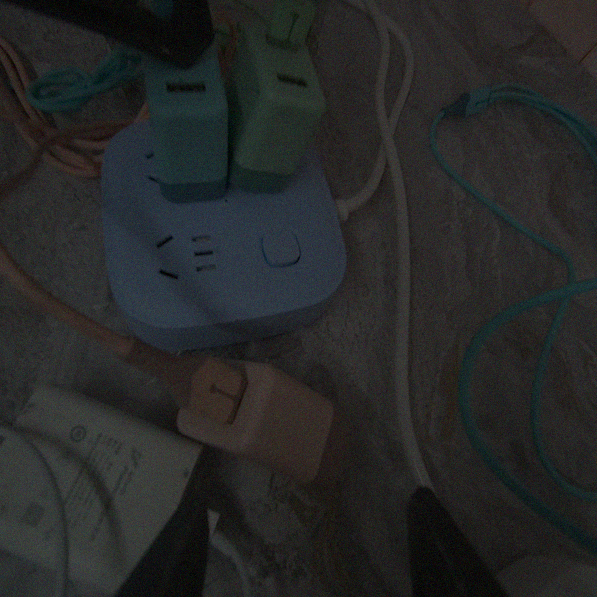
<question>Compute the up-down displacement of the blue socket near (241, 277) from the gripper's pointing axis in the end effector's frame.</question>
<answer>Around 1.5 cm up, I think.</answer>
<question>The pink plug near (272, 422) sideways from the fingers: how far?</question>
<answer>Roughly 0.8 cm left for the pink plug near (272, 422).</answer>
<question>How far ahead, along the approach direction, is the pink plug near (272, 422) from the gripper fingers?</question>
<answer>2.9 cm from the fingertips.</answer>
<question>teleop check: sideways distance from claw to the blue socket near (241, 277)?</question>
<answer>Estimate: 2.3 cm left.</answer>
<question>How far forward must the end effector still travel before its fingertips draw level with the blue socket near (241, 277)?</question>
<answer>Around 8.3 cm to go.</answer>
